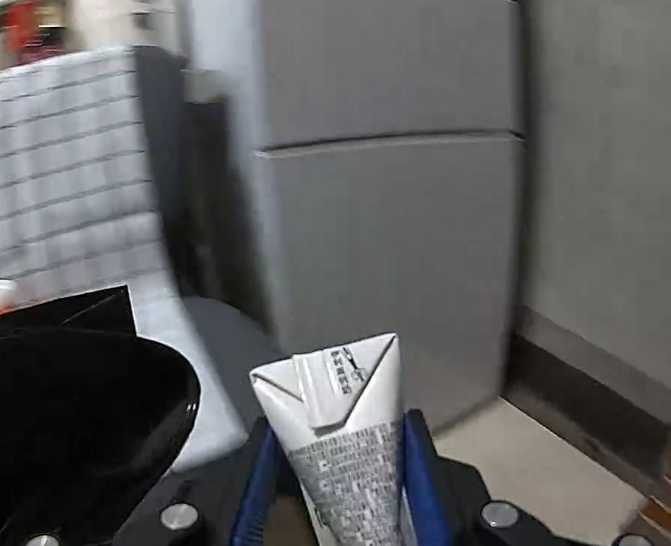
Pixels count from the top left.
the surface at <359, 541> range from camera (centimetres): 9.4
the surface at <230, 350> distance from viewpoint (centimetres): 38.8
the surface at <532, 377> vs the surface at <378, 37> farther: surface at <532, 377>
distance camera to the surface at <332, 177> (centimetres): 63.0
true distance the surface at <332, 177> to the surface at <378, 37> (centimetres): 21.9
